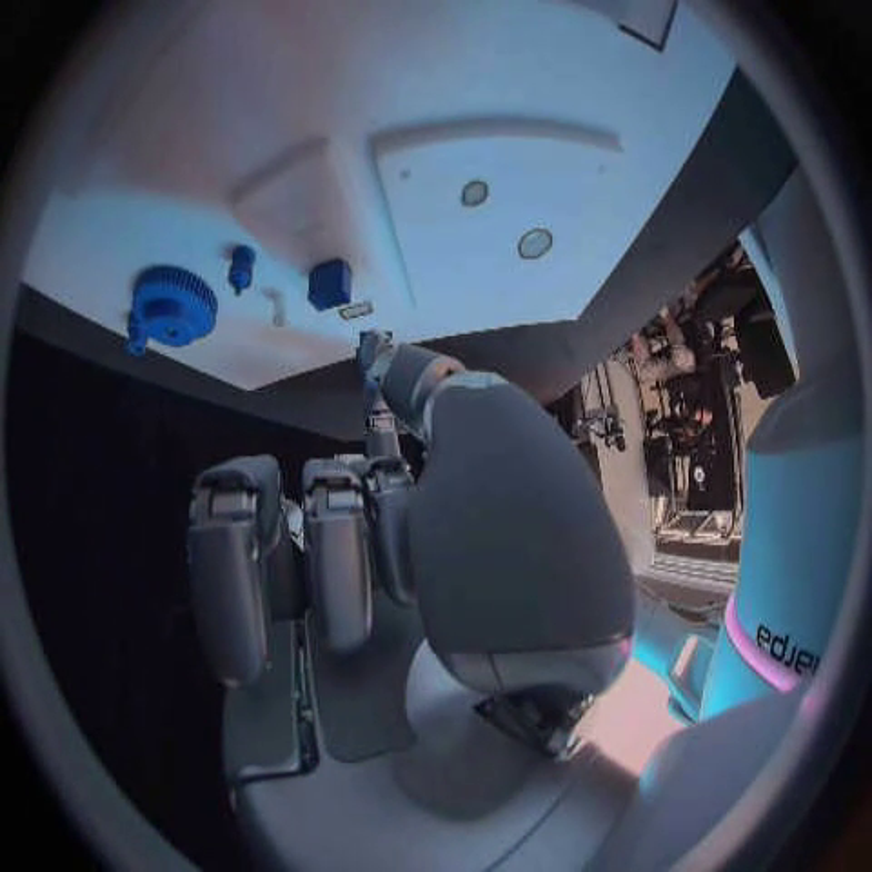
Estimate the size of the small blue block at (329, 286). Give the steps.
Physical size ≈ 2.4 cm
Edge pixels: (329, 260), (329, 309)
Size in the image = 309 - 260 = 49 px
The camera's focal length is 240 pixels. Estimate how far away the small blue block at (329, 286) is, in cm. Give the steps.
Depth = focal length × physical size / size in the image = 240 × 2.4 / 49 = 11.8 cm
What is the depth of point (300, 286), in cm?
12.8
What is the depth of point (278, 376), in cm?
23.9
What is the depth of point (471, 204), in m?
0.10
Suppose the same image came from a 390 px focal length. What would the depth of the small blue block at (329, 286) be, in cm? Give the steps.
Depth = focal length × physical size / size in the image = 390 × 2.4 / 49 = 19.1 cm
